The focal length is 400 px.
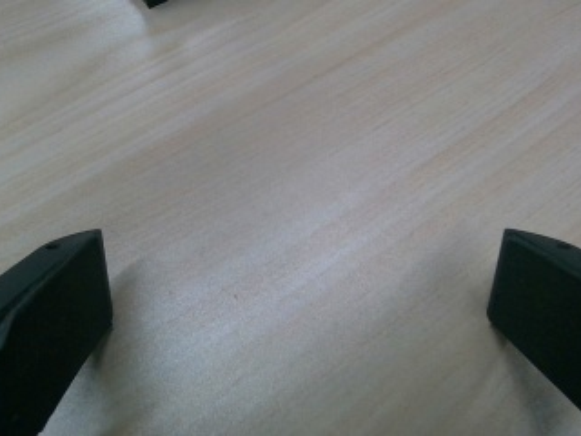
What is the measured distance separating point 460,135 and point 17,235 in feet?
0.458

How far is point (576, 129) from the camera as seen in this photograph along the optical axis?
0.137 metres

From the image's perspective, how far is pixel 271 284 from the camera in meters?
0.106

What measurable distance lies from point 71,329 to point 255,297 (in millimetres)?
46

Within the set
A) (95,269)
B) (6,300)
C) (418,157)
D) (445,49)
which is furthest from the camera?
(445,49)

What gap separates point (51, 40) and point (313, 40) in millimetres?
98

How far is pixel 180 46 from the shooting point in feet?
0.468

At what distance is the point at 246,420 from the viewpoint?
91 millimetres

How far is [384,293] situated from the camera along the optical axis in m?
0.107

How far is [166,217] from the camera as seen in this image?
0.369ft

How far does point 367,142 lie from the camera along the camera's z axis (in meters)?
0.129

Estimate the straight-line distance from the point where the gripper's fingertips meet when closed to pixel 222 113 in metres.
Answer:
0.051

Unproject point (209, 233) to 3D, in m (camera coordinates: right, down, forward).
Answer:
(-0.023, 0.004, 0.111)

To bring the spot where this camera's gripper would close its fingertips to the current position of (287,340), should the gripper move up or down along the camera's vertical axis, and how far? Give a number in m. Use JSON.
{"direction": "down", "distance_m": 0.023}

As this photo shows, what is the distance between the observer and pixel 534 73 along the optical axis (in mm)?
147

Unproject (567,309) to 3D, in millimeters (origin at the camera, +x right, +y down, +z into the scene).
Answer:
(49, 16, 73)

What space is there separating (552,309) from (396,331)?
3.6 centimetres

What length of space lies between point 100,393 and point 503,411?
0.096 meters

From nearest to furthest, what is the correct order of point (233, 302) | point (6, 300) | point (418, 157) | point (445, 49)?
point (6, 300), point (233, 302), point (418, 157), point (445, 49)

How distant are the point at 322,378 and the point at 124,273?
0.059 m

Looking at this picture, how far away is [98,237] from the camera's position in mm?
81

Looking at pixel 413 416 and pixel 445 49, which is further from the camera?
pixel 445 49

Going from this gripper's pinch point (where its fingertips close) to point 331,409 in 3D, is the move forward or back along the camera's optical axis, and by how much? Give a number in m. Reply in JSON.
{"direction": "back", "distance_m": 0.021}

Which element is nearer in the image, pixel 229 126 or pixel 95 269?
pixel 95 269

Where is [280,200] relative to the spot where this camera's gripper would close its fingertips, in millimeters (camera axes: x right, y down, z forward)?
(-4, -13, 3)

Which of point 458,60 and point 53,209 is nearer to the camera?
point 53,209

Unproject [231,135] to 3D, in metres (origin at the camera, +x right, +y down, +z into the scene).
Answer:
(-0.019, -0.027, 0.127)
